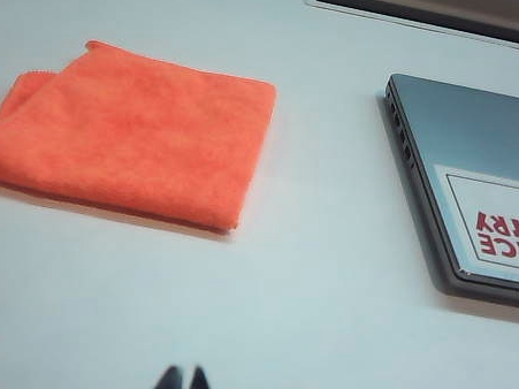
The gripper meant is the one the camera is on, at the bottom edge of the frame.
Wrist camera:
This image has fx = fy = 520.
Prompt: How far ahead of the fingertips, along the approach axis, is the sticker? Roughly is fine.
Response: approximately 207 mm

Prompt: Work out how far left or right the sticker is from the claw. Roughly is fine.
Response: right by 179 mm

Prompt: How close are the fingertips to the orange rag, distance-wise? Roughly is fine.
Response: approximately 255 mm

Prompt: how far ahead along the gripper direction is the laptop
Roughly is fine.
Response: approximately 267 mm

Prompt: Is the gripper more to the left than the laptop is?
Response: yes

